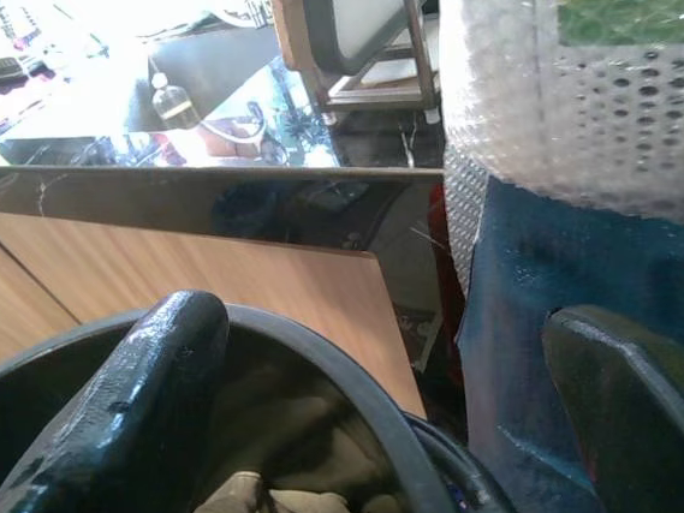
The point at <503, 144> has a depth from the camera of 20.6 centimeters.
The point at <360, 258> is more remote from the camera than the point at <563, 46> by 35.0 centimeters.
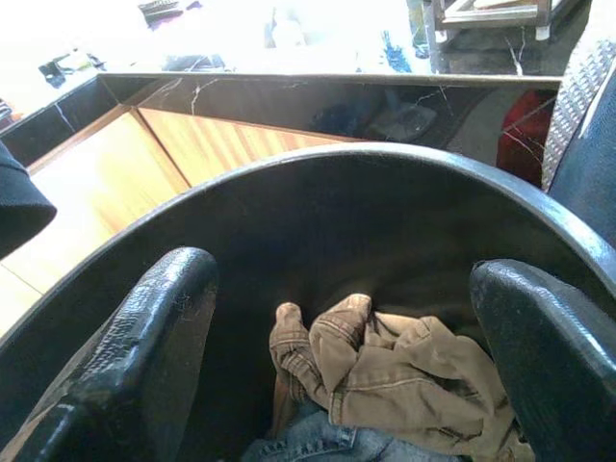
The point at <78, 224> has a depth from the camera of 101.4 centimeters.
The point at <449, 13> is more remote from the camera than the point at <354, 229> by 16.5 centimeters.
